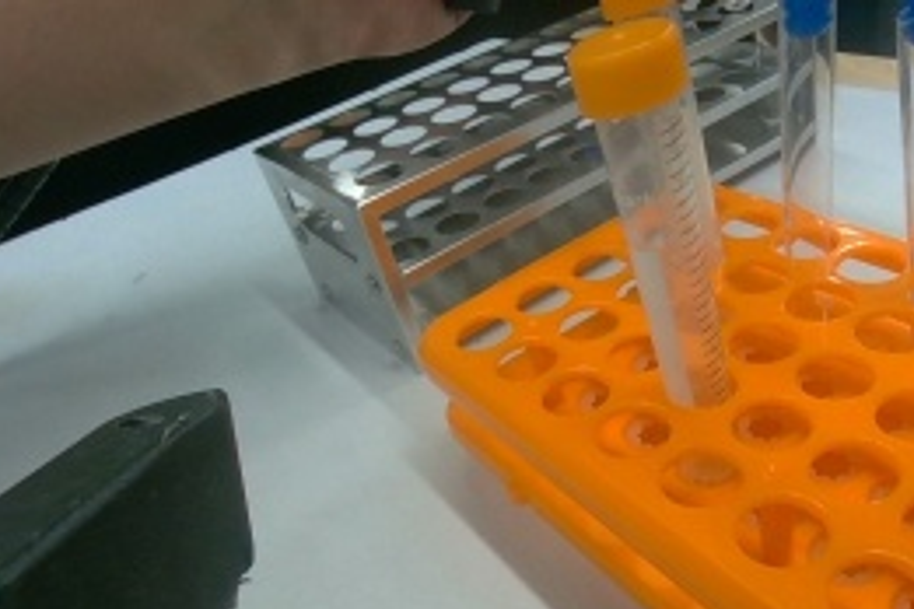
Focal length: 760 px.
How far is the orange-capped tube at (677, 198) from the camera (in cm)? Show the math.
Real span ≈ 1.9 cm
Opposite edges: (622, 211), (711, 191)
Span in the image = √((711 - 622)² + (211 - 191)²) = 91 px
Distance from the camera = focal length · real span / span in the image = 760 · 1.9 / 91 = 15.9 cm
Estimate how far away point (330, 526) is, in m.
0.247
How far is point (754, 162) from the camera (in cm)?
36.9
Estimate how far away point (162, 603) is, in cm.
7.3
